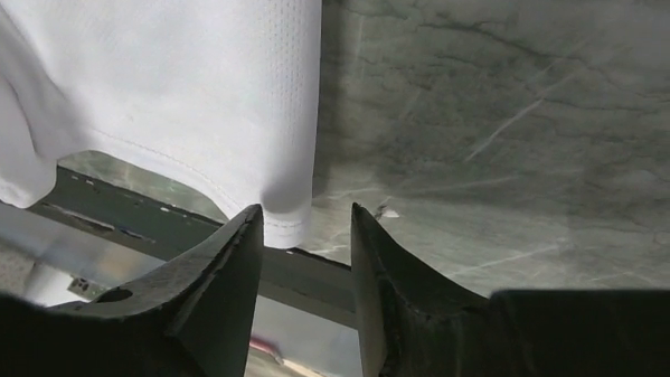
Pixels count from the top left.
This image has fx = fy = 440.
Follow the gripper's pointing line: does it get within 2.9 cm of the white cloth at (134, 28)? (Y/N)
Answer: N
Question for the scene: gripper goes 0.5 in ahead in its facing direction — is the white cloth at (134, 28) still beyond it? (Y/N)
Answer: Y
